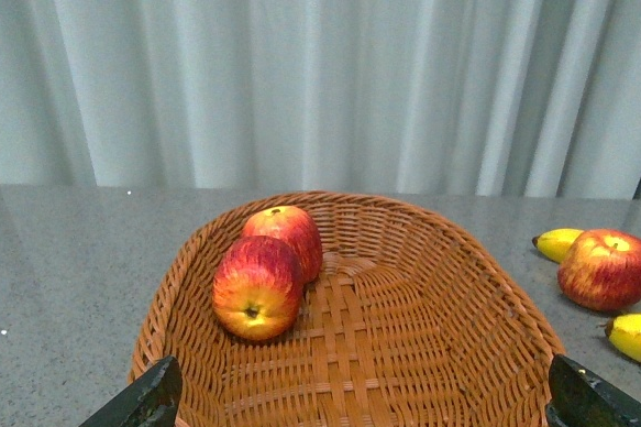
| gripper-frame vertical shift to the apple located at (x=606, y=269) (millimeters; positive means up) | -114 |
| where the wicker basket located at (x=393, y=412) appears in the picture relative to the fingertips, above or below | below |
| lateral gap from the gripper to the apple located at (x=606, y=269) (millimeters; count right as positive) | +235 |
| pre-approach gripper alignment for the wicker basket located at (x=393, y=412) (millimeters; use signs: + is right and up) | [+37, -140] |
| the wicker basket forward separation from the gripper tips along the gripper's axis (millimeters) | 112 |
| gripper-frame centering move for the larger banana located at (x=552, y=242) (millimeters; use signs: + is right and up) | [+241, -137] |
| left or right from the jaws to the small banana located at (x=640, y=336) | right |
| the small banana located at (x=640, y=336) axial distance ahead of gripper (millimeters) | 181 |
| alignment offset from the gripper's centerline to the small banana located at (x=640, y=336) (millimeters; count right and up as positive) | [+234, -137] |
